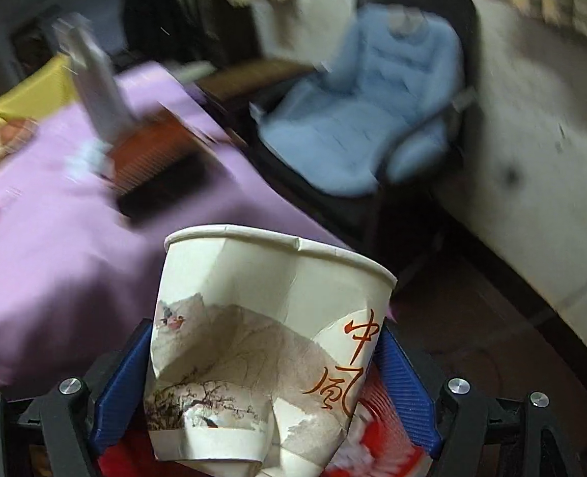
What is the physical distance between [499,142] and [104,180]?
92.2 centimetres

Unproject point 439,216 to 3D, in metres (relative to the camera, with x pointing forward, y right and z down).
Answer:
(1.082, 0.546, -0.081)

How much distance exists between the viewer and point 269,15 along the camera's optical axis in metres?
1.442

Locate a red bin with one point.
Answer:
(377, 468)

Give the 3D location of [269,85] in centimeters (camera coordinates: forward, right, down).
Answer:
(132.1, -9.9, -70.3)

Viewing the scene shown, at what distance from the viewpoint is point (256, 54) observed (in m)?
1.766

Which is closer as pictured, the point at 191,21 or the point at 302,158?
the point at 302,158

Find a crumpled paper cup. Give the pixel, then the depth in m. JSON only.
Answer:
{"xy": [265, 351], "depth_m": 0.092}

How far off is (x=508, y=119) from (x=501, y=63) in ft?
0.503

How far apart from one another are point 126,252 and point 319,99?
93.8 centimetres

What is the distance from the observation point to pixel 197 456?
7.4cm

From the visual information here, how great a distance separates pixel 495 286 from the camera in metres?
0.949

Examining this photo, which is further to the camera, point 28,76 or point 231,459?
point 28,76

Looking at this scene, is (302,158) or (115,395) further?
(302,158)

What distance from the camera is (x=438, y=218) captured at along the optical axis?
108.8 centimetres

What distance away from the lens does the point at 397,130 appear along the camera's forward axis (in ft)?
2.702

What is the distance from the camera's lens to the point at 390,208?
66.6 cm

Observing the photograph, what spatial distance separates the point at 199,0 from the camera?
1.628m

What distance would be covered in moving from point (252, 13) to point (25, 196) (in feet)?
5.966
